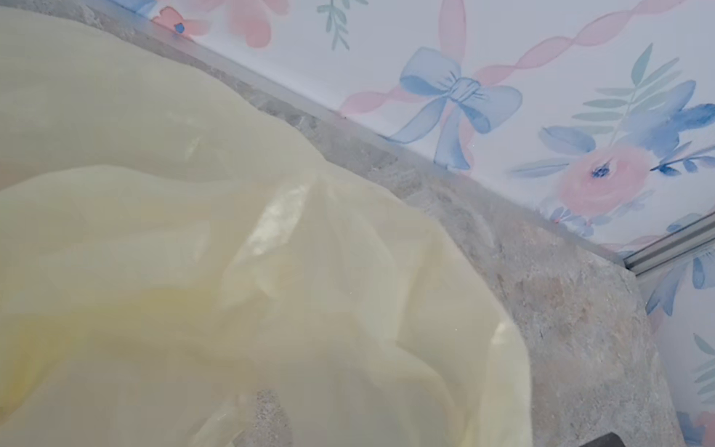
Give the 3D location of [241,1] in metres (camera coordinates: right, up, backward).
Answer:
(-0.093, 0.165, -0.446)

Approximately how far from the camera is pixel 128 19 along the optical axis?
42.9 centimetres

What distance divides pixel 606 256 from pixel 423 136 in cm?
40.1

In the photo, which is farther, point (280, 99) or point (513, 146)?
point (513, 146)

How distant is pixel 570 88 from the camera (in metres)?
0.545

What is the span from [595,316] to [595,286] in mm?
54

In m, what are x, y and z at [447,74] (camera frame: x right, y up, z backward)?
(0.093, 0.135, -0.520)

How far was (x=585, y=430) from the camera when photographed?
51.8 centimetres

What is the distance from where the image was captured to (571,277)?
2.152 feet

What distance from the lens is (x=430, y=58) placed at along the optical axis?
50.3cm

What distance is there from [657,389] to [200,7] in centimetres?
73.0

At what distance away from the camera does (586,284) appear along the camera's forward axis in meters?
0.674

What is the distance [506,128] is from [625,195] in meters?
0.251

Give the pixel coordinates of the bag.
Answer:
(77,324)

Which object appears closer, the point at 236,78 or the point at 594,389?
the point at 236,78

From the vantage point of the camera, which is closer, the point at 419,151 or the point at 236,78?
the point at 236,78

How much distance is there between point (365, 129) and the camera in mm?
543

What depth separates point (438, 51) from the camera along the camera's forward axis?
1.635 feet
